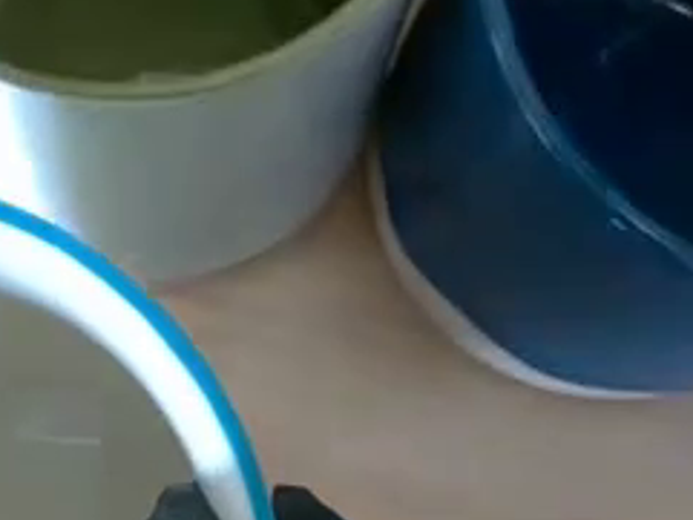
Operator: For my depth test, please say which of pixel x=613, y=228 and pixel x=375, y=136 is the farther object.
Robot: Pixel x=375, y=136
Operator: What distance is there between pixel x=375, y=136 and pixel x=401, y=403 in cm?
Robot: 6.0 cm
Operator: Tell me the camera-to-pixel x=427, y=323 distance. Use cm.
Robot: 22.2 cm
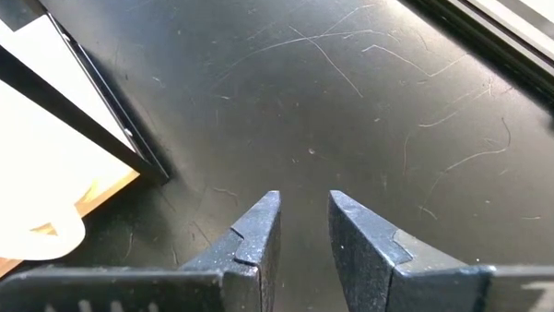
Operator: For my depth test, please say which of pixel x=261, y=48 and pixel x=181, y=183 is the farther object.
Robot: Pixel x=261, y=48
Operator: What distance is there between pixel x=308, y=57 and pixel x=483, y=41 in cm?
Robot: 16.6 cm
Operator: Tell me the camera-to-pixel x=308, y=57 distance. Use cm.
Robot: 30.4 cm
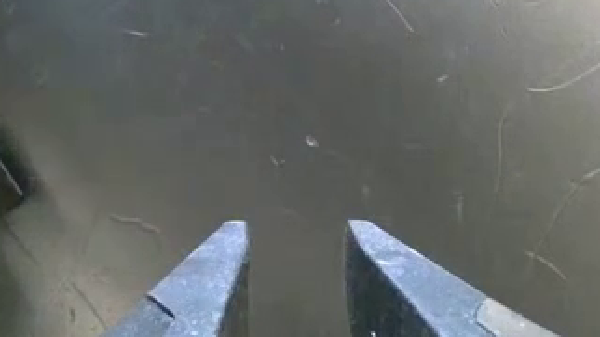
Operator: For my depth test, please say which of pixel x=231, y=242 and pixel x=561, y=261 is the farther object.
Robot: Pixel x=561, y=261
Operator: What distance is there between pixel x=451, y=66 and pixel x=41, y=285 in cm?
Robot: 20.6 cm
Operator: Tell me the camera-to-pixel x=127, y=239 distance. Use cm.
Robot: 25.9 cm
